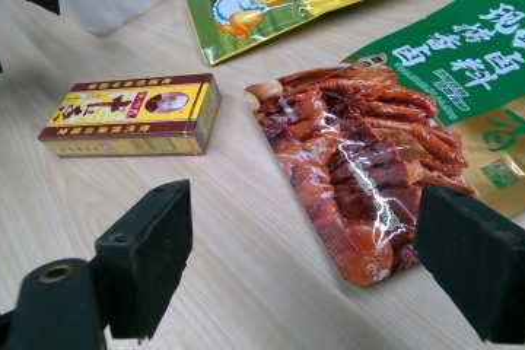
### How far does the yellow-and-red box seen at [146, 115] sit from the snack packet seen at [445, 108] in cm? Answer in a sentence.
The straight-line distance between the snack packet seen at [445, 108] and the yellow-and-red box seen at [146, 115] is 19 cm.

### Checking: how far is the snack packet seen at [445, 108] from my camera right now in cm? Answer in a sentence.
The camera sees the snack packet seen at [445, 108] at a depth of 19 cm.

